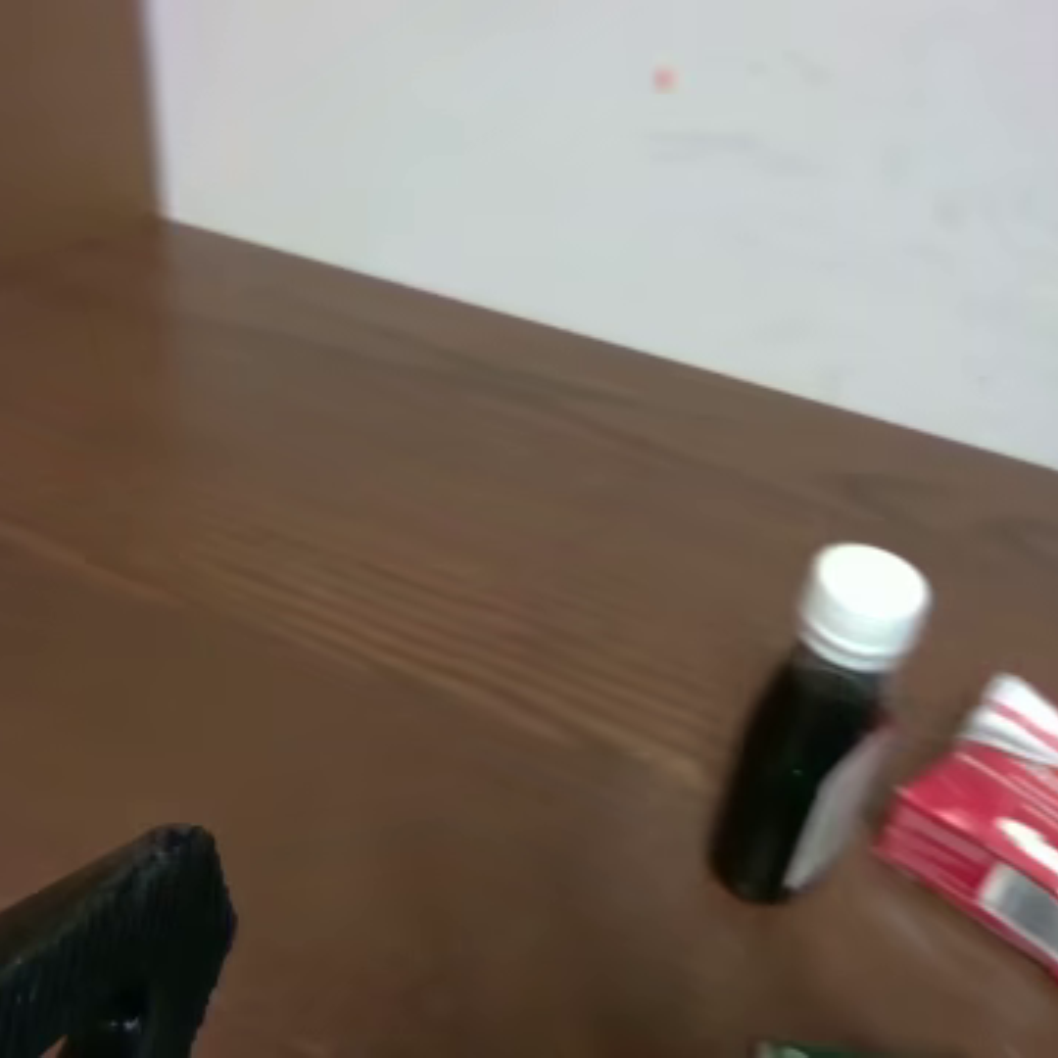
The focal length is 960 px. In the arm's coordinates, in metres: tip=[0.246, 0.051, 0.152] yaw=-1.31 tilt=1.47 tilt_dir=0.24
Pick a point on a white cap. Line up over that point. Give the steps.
White cap: at (868, 592)
Spot straight below the gripper: below the picture
Error right in the picture: about 0.066 m
Error up in the picture: about 0.135 m
Picture right, in the arm's axes = (cos(yaw), sin(yaw)) = (cos(-1.31), sin(-1.31)) = (0.258, -0.966)
Picture up, in the arm's axes = (-sin(yaw), cos(yaw)) = (0.966, 0.258)
Move = error right * picture right + error up * picture up = 0.066 * (0.258, -0.966) + 0.135 * (0.966, 0.258) = (0.147, -0.029) m
New position = tip + move = (0.246, 0.051) + (0.147, -0.029) = (0.393, 0.022) m
Distance to move = sqrt(0.147^2 + (-0.029)^2) = 0.150 m
Lined up before moving (within 0.02 m)? 0.150 >= 0.02, so no
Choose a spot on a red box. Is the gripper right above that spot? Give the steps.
Red box: at (1018, 821)
Spot straight below the gripper: below the picture
Error right in the picture: about 0.137 m
Error up in the picture: about 0.135 m
Picture right, in the arm's axes = (cos(yaw), sin(yaw)) = (cos(-1.31), sin(-1.31)) = (0.258, -0.966)
Picture up, in the arm's axes = (-sin(yaw), cos(yaw)) = (0.966, 0.258)
Move = error right * picture right + error up * picture up = 0.137 * (0.258, -0.966) + 0.135 * (0.966, 0.258) = (0.166, -0.098) m
New position = tip + move = (0.246, 0.051) + (0.166, -0.098) = (0.412, -0.047) m
Distance to move = sqrt(0.166^2 + (-0.098)^2) = 0.193 m
Lined up (within 0.02 m)? 0.193 >= 0.02, so no
